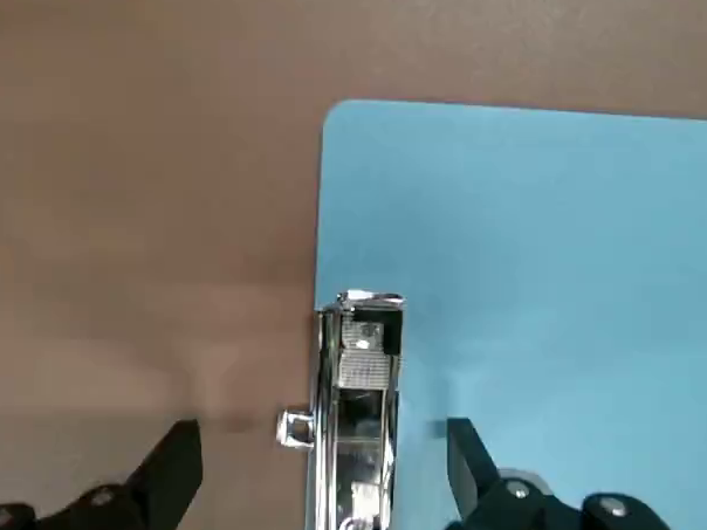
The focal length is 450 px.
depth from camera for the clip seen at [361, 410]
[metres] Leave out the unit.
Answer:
0.147
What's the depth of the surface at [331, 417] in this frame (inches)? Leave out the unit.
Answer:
5.8
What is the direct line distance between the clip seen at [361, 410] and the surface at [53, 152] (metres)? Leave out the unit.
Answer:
0.129
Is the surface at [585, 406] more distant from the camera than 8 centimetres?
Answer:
Yes
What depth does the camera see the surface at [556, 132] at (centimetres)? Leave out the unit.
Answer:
14.7
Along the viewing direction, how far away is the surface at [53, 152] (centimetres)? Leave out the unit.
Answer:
14.4
